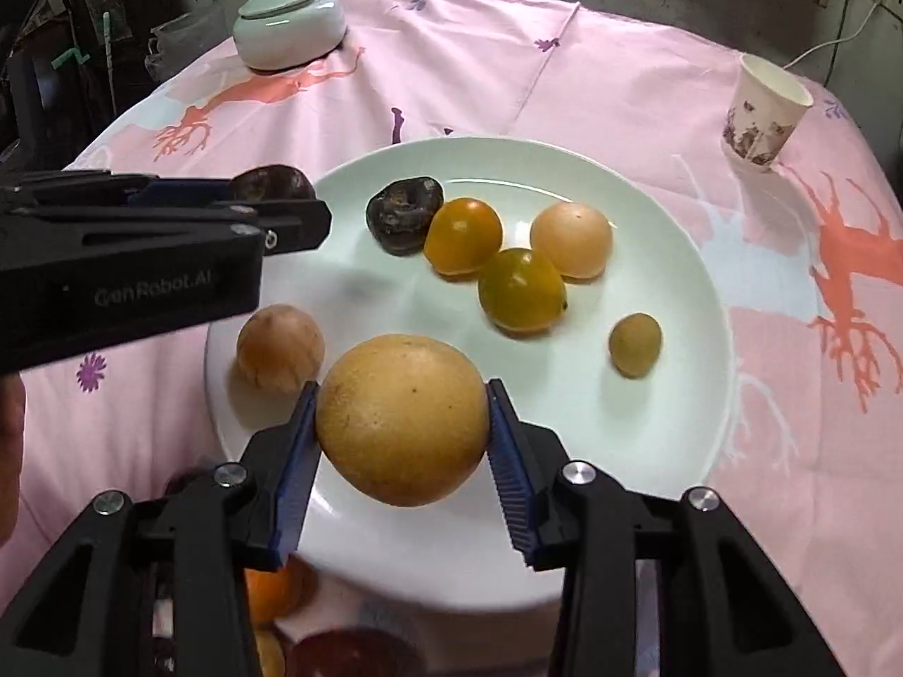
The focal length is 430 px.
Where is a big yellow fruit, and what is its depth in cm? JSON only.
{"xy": [402, 418], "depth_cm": 9.7}
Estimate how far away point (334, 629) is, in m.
0.140
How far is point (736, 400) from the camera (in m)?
0.171
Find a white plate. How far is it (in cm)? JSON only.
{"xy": [656, 431], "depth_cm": 16.5}
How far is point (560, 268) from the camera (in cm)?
21.7
